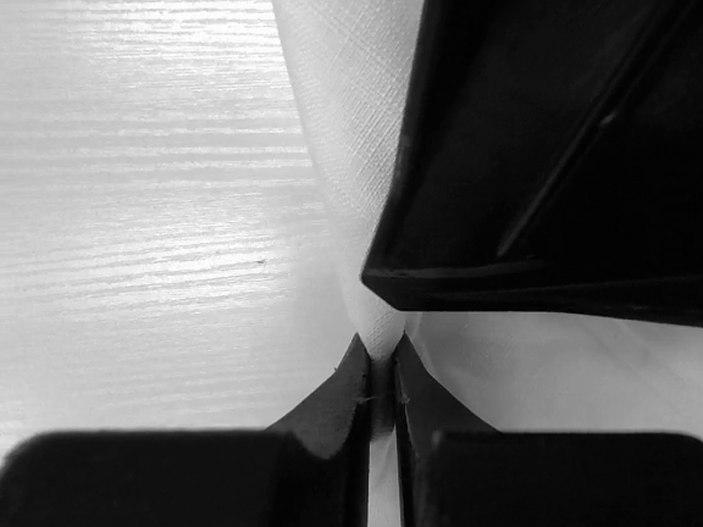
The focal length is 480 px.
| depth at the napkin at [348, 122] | 5 in |
